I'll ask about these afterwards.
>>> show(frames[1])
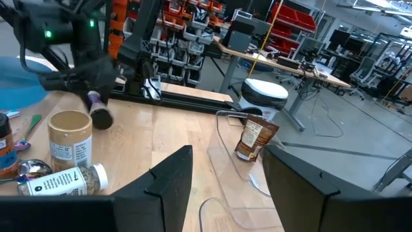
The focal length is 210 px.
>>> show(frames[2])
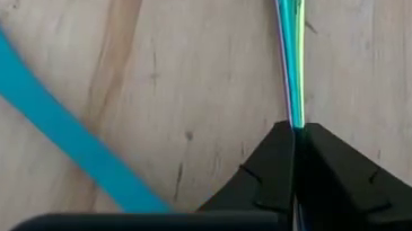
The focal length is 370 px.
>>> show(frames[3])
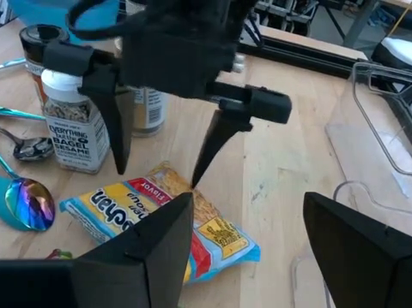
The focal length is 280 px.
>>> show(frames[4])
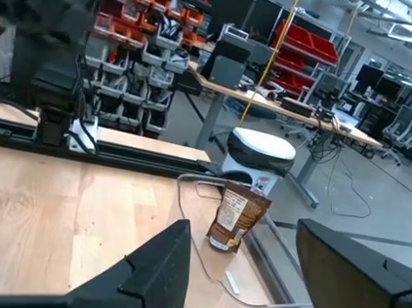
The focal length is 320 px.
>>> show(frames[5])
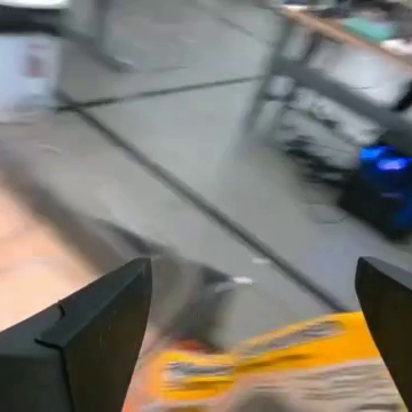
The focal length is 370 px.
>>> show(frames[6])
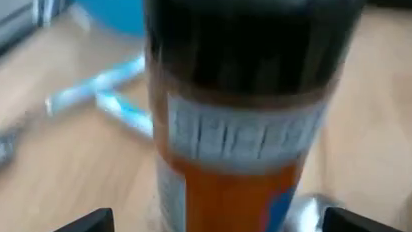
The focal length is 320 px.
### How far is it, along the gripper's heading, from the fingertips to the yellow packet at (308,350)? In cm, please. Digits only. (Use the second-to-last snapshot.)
2.1

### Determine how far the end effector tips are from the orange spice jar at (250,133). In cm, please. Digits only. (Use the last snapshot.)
5.2

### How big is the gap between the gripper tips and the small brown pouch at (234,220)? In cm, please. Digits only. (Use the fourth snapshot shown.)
40.5

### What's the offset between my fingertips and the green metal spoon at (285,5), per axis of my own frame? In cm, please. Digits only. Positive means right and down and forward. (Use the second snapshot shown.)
-0.4, -3.8, +0.5

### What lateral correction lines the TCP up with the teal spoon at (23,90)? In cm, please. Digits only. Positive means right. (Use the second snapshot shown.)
-6.9

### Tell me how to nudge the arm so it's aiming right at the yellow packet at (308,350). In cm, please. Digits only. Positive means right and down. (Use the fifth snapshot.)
+2.6, +4.8

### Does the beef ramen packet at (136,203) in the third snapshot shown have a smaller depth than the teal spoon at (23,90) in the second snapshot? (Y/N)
N

